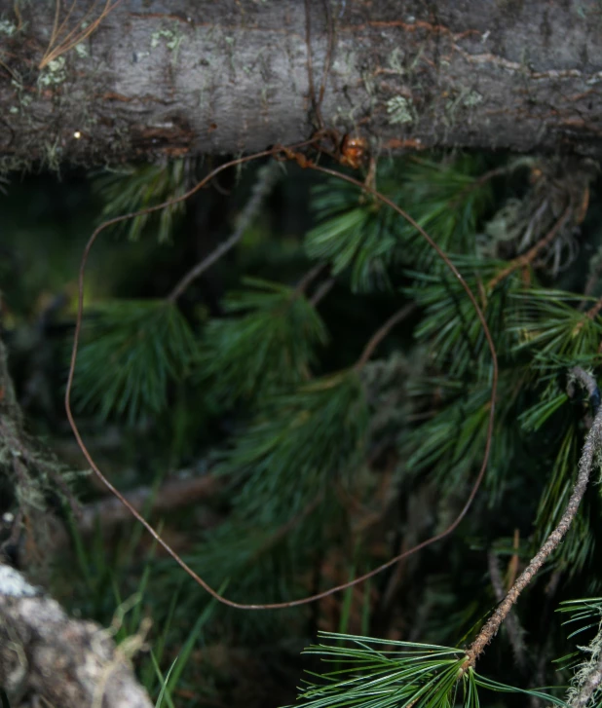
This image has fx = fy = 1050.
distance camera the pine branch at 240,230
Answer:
The pine branch at 240,230 sits about 737 mm away.
